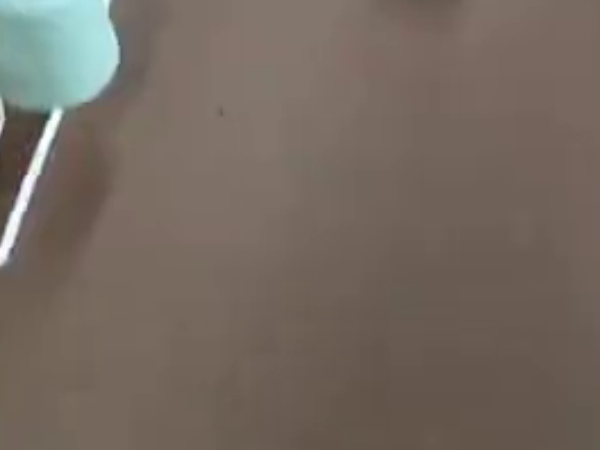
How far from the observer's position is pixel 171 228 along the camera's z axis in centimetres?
56.8

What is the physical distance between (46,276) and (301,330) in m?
0.157

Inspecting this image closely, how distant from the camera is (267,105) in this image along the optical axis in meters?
0.604

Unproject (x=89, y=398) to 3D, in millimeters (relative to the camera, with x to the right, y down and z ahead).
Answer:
(-121, 101, 528)

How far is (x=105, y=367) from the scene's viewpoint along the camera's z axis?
535 millimetres

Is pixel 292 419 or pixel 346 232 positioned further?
pixel 346 232

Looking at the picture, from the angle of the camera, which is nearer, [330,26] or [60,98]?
[60,98]

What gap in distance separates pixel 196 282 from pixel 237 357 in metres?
0.054

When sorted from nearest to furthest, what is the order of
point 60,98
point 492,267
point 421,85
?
point 60,98 → point 492,267 → point 421,85

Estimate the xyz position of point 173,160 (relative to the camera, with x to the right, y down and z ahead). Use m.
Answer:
(-0.081, -0.042, 0.585)

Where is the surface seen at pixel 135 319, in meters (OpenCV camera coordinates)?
(-0.098, 0.057, 0.546)

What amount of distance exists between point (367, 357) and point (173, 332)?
0.390 ft

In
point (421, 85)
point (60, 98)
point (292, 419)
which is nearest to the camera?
point (60, 98)

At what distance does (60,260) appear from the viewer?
1.823ft

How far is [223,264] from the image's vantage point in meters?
0.562

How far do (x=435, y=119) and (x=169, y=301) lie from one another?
0.720 feet

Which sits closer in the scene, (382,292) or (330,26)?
(382,292)

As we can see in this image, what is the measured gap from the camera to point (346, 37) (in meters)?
0.628

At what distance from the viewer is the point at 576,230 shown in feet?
1.936

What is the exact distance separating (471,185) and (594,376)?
0.493 ft

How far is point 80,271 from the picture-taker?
0.554m

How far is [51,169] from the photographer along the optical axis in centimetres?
57.5

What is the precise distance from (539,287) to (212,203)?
0.726ft
